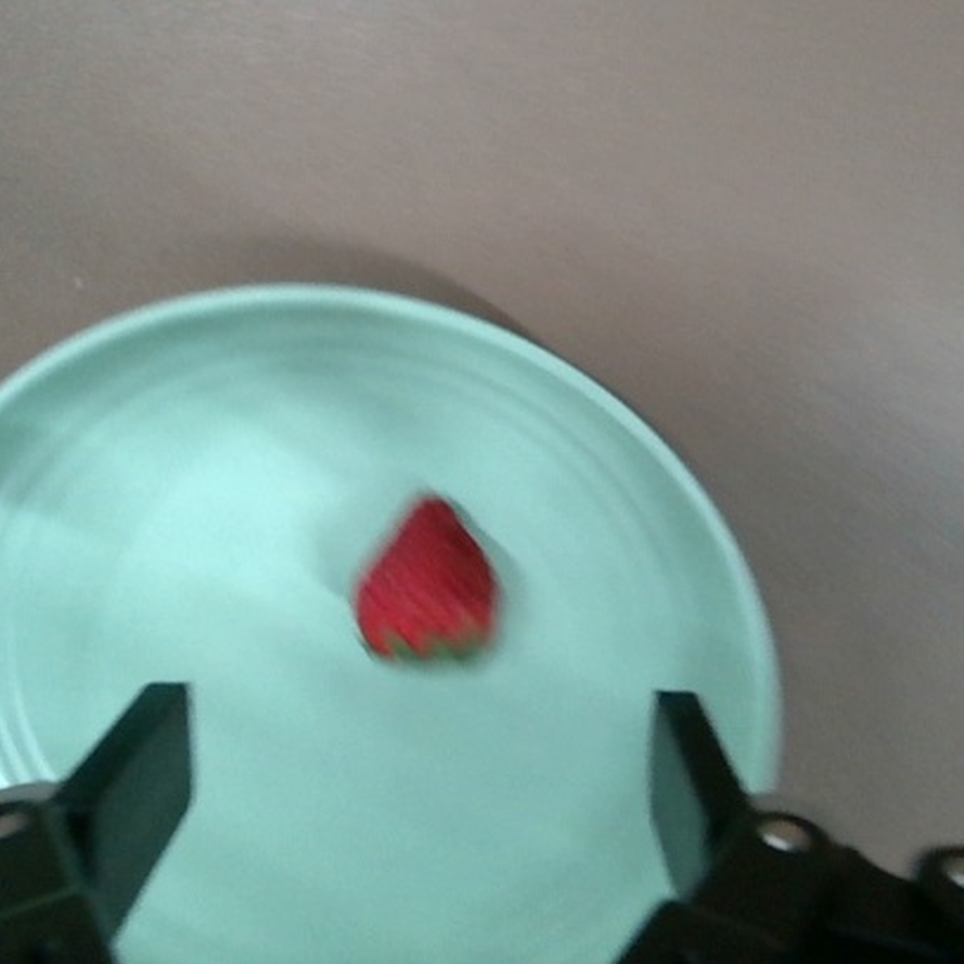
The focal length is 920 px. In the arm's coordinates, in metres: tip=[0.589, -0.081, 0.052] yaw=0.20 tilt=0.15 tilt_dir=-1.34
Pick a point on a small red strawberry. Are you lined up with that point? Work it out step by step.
Small red strawberry: at (427, 598)
Going straight down, the gripper lands at: (428, 669)
Error right in the picture ≈ 0.000 m
Error up in the picture ≈ 0.015 m
Picture right, in the arm's axes = (cos(yaw), sin(yaw)) = (cos(0.20), sin(0.20)) = (0.980, 0.199)
Picture up, in the arm's axes = (-sin(yaw), cos(yaw)) = (-0.199, 0.980)
Move = error right * picture right + error up * picture up = 0.000 * (0.980, 0.199) + 0.015 * (-0.199, 0.980) = (-0.003, 0.015) m
New position = tip + move = (0.589, -0.081) + (-0.003, 0.015) = (0.586, -0.066) m
Distance to move = sqrt((-0.003)^2 + 0.015^2) = 0.015 m
Lined up (within 0.02 m)? 0.015 < 0.02, so yes
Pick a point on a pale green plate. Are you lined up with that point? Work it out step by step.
Pale green plate: at (169, 500)
Going straight down, the gripper lands at: (428, 669)
Error right in the picture ≈ -0.059 m
Error up in the picture ≈ 0.031 m
Picture right, in the arm's axes = (cos(yaw), sin(yaw)) = (cos(0.20), sin(0.20)) = (0.980, 0.199)
Picture up, in the arm's axes = (-sin(yaw), cos(yaw)) = (-0.199, 0.980)
Move = error right * picture right + error up * picture up = -0.059 * (0.980, 0.199) + 0.031 * (-0.199, 0.980) = (-0.064, 0.019) m
New position = tip + move = (0.589, -0.081) + (-0.064, 0.019) = (0.525, -0.062) m
Distance to move = sqrt((-0.064)^2 + 0.019^2) = 0.067 m
Lined up (within 0.02 m)? 0.067 >= 0.02, so no
